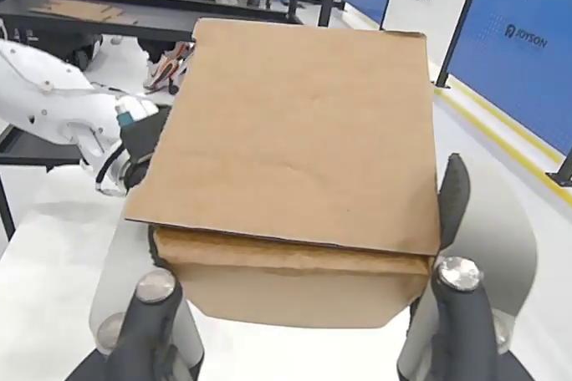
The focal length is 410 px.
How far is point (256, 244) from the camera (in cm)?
9.5
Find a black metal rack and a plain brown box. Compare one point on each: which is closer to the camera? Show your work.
Black metal rack: at (150, 16), depth ≈ 97.4 cm
Plain brown box: at (288, 194), depth ≈ 9.9 cm
Compare the depths: 9.9 < 97.4
Closer: plain brown box
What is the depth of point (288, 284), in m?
0.100
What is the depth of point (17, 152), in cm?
96.3
